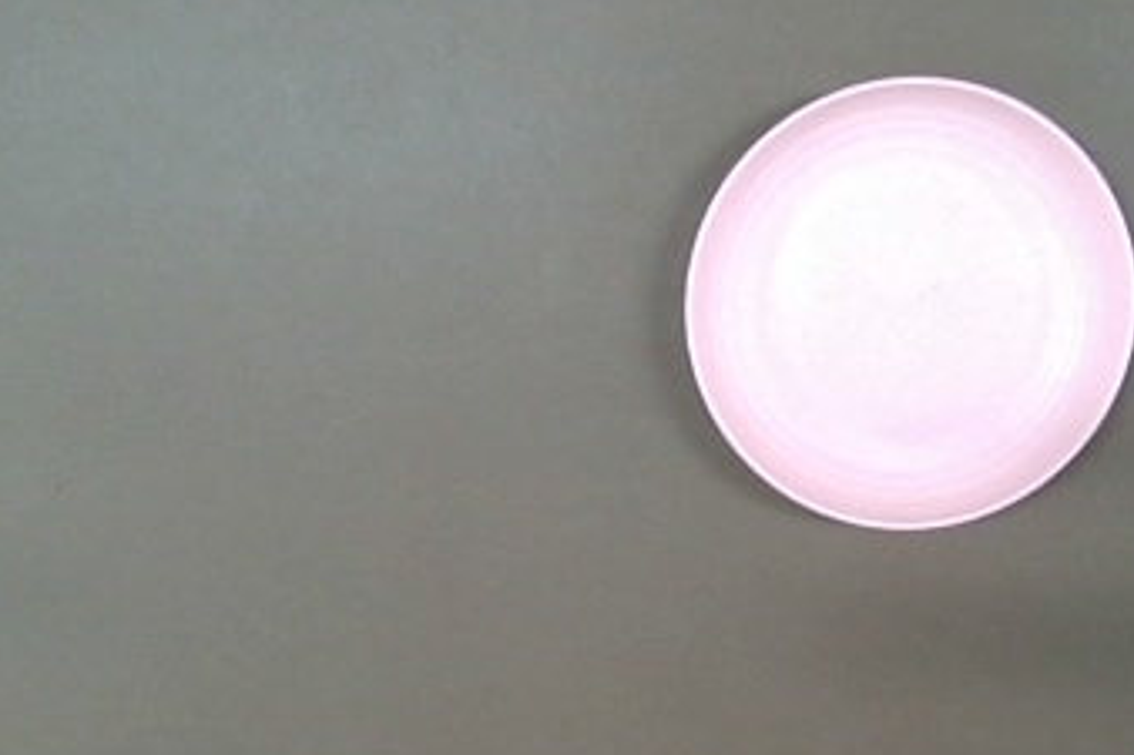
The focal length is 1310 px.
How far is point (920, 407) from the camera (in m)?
0.60
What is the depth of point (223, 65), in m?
0.59
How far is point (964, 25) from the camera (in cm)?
57.4
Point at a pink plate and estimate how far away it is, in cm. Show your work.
Position in the image: (910, 303)
Edge pixels: (750, 465), (1073, 142)
Span in pixels = sqrt((1073 - 750)^2 + (465 - 142)^2) = 457 px
Physical span ≈ 19.7 cm
Distance = focal length * physical span / span in pixels = 1310 * 19.7 / 457 = 56.5 cm
